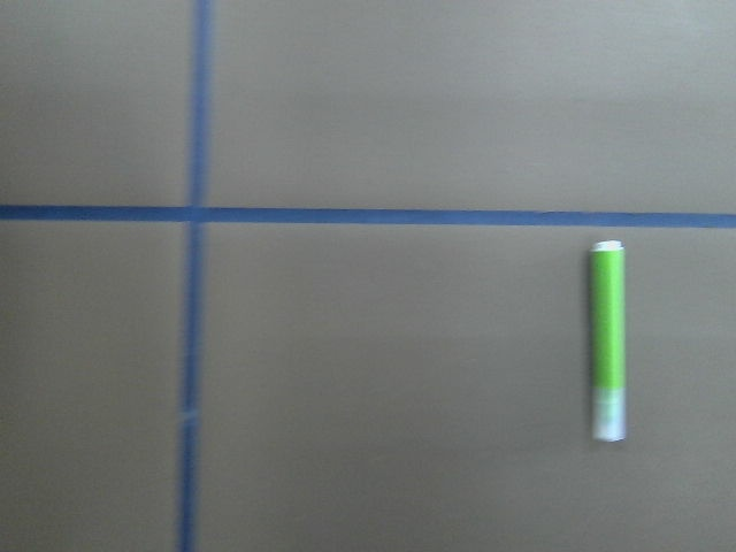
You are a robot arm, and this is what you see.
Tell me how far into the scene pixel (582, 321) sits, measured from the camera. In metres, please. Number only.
0.376
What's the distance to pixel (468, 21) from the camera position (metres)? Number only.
0.369
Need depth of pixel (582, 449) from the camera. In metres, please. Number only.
0.377
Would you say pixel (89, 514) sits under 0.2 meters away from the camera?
Nope
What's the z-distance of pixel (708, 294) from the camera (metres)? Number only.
0.378
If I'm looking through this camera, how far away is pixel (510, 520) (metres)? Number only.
0.377
